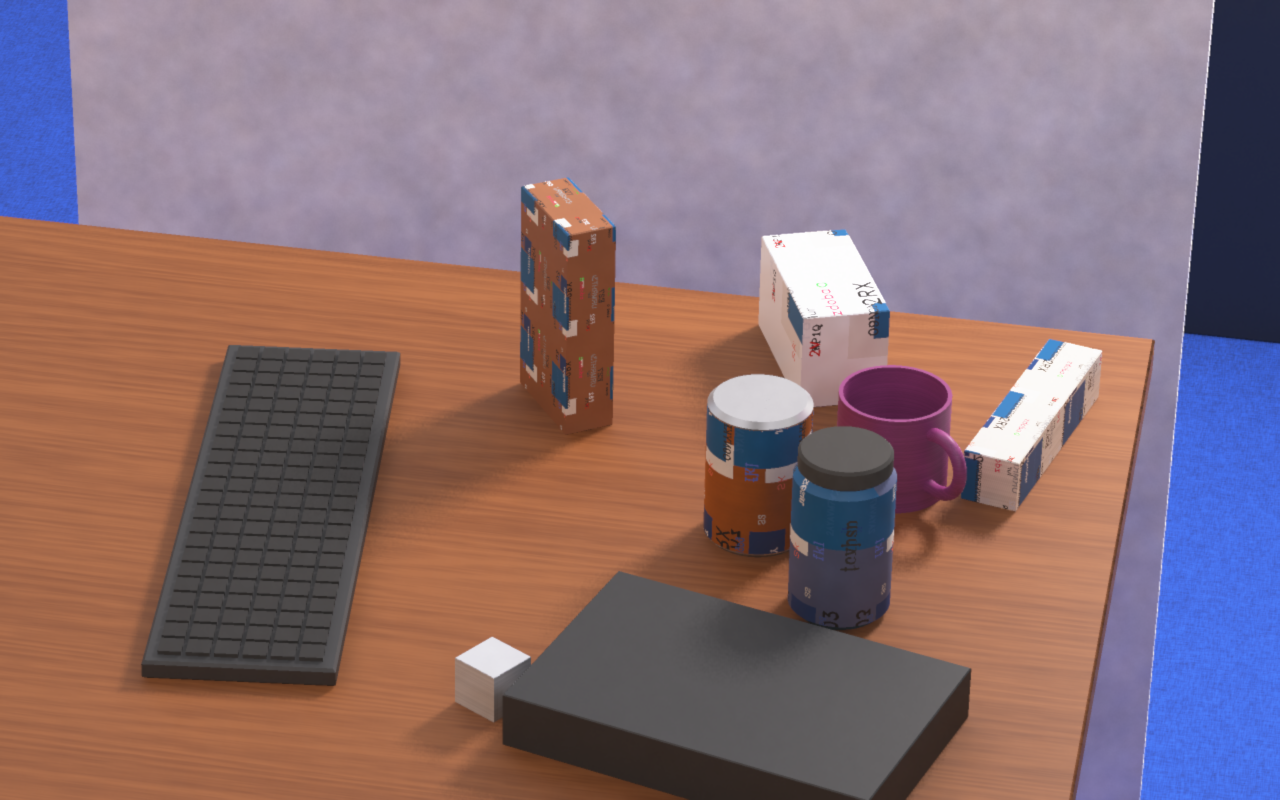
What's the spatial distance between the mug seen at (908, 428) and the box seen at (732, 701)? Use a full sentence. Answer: The segment joining the mug seen at (908, 428) and the box seen at (732, 701) has a length of 0.33 m.
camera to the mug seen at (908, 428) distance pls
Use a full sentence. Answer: The mug seen at (908, 428) is at a depth of 3.08 m.
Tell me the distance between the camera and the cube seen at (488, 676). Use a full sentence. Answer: The cube seen at (488, 676) has a depth from the camera of 2.87 m.
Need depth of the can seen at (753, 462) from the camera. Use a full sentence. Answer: The can seen at (753, 462) is at a depth of 3.02 m.
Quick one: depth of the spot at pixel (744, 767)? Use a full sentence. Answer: Seen from the camera, the spot at pixel (744, 767) lies at a depth of 2.77 m.
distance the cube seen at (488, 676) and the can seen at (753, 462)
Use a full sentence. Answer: The cube seen at (488, 676) and the can seen at (753, 462) are 0.27 m apart.
